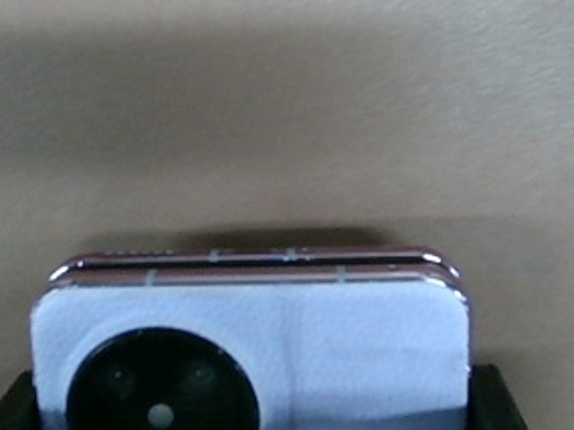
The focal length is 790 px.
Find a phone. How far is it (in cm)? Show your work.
Position in the image: (251, 406)
Edge pixels: (41, 417), (465, 417)
Size in the image = 465 - 41 = 424 px
Real size ≈ 7.3 cm
Distance = focal length * real size / size in the image = 790 * 7.3 / 424 = 13.6 cm
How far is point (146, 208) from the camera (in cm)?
16.3
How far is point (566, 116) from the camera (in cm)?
16.3
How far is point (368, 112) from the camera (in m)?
0.163
